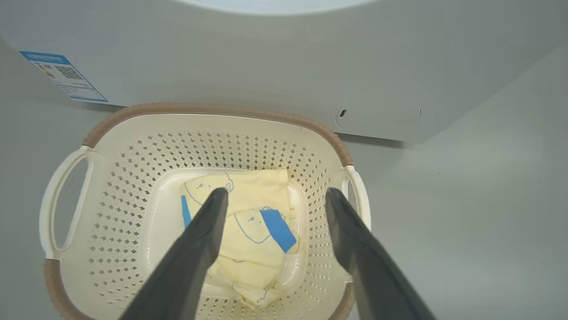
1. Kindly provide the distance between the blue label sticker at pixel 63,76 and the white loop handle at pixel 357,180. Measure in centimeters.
42.1 cm
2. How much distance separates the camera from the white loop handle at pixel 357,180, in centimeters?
26.1 cm
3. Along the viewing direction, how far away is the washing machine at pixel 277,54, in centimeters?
27.1 cm
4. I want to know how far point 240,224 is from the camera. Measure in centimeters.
34.0 cm
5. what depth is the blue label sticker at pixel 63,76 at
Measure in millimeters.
338 mm
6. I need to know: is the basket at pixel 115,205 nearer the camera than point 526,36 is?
no
